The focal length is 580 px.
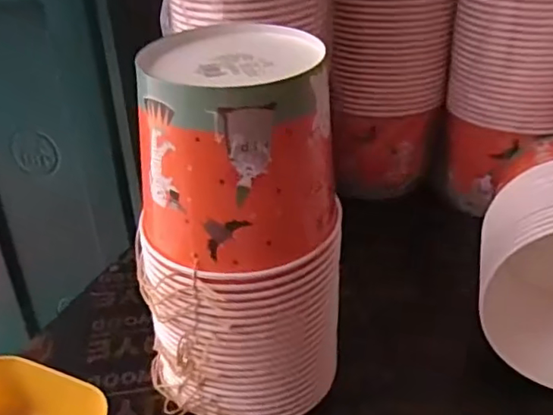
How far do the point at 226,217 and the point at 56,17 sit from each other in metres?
0.373

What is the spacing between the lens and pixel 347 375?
53.4cm

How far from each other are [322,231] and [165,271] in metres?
0.120

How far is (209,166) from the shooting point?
0.372 metres

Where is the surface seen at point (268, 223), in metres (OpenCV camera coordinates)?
(-0.006, 0.011, 0.394)

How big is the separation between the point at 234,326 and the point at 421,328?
0.238 metres

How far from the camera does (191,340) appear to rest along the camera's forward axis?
44.9 centimetres

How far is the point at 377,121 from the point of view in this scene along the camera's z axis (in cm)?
73.5

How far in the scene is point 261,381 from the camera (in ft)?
1.533

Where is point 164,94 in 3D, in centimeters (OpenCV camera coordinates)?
(-7.3, -7.3, 37.2)

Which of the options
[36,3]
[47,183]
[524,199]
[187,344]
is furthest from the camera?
[47,183]

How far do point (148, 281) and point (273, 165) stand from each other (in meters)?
0.148

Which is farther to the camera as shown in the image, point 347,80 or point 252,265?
point 347,80

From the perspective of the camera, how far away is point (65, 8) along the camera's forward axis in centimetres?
61.3

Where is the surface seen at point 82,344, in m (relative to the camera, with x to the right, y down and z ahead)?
(-0.195, 0.137, 0.566)

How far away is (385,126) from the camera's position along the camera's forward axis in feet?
2.430

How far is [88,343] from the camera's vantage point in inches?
22.25

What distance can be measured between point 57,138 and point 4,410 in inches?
14.90

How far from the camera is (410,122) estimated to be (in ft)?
2.445

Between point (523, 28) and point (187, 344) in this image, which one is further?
point (523, 28)

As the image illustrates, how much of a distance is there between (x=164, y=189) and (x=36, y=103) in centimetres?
41.8

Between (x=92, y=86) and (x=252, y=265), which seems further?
(x=92, y=86)

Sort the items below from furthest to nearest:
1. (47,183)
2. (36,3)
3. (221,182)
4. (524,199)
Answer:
1. (47,183)
2. (36,3)
3. (524,199)
4. (221,182)
